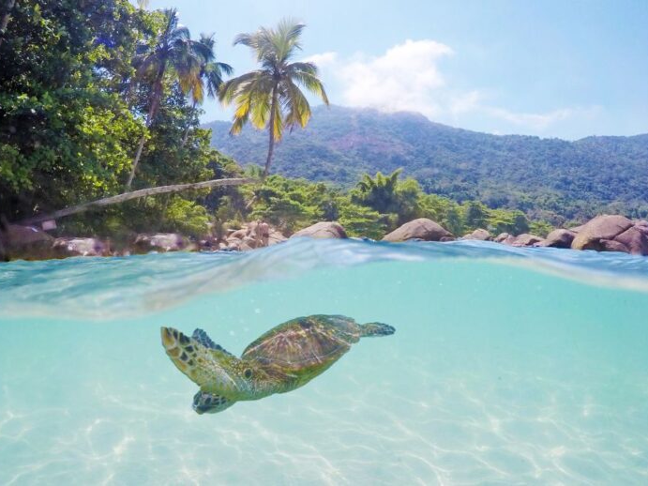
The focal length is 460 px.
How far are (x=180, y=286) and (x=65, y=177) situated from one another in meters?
8.10

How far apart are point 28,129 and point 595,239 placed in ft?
64.4

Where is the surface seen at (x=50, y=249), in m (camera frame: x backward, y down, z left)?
(-14.34, 0.19, 8.45)

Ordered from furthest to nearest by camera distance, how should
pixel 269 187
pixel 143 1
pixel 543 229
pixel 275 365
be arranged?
pixel 543 229
pixel 269 187
pixel 143 1
pixel 275 365

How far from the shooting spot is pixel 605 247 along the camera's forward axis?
1718cm

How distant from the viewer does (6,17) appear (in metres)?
13.0

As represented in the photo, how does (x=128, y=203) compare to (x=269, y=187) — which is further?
(x=269, y=187)

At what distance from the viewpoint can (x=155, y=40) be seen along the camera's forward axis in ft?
73.0

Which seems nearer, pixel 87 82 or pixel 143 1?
pixel 87 82

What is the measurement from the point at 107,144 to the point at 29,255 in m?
5.29

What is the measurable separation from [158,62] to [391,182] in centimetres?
2591

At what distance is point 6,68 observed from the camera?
45.7 ft

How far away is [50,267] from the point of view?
11.1m

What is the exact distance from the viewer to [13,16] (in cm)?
1335

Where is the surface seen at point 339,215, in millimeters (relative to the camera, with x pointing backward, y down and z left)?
(-44138, -2659, -1441)

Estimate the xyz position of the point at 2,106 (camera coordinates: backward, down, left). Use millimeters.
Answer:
(-12353, -3622, 8534)

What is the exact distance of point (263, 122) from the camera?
25609 mm

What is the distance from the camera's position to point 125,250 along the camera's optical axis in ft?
62.3

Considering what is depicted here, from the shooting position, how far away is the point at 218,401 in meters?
4.82

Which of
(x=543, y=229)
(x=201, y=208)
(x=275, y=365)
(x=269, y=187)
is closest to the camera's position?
(x=275, y=365)

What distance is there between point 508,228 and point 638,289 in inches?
1661

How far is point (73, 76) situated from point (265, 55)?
39.0 ft
